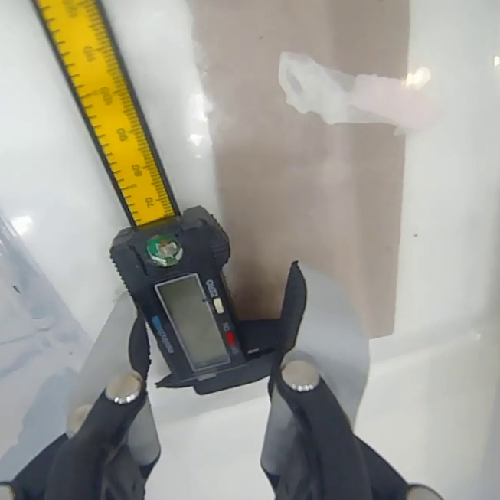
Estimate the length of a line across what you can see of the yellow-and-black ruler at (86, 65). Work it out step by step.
Physical span ≈ 1.4 cm
Edges: (65, 74), (118, 52)
Apparent span = √((118 − 65)² + (74 − 52)²) = 57 px
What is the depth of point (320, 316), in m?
0.10
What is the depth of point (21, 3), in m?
0.09
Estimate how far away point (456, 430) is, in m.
0.20
